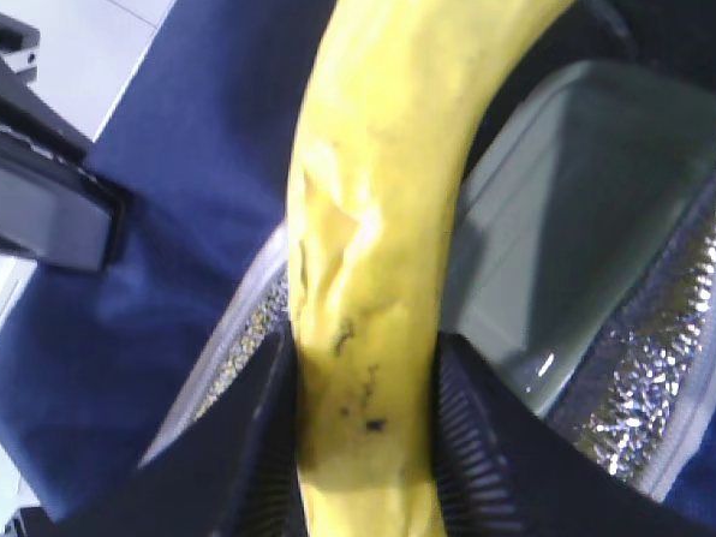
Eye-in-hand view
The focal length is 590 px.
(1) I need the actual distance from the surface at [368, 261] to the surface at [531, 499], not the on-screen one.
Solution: Roughly 4.4 cm.
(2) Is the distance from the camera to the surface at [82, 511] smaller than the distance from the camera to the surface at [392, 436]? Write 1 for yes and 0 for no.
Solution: 1
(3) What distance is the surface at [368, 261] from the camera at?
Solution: Roughly 9.6 cm.
